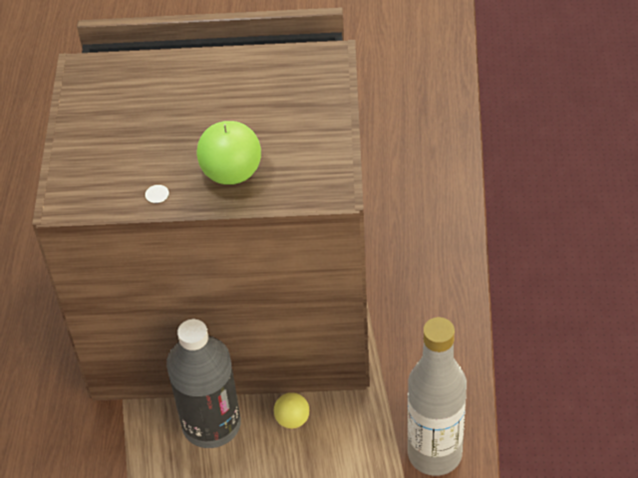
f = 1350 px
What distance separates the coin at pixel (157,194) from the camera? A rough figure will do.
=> 1.3 meters, roughly.
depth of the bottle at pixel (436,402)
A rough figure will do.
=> Estimated at 1.4 meters.
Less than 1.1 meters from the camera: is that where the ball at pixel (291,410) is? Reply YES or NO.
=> NO.
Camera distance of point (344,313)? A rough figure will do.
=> About 1.4 meters.
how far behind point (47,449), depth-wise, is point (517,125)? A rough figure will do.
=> Roughly 1.3 meters farther from the camera.
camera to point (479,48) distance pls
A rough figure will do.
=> Roughly 2.9 meters.
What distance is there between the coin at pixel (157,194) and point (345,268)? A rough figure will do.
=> Close to 0.2 meters.
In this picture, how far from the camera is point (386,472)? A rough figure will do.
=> I'd say 1.5 meters.
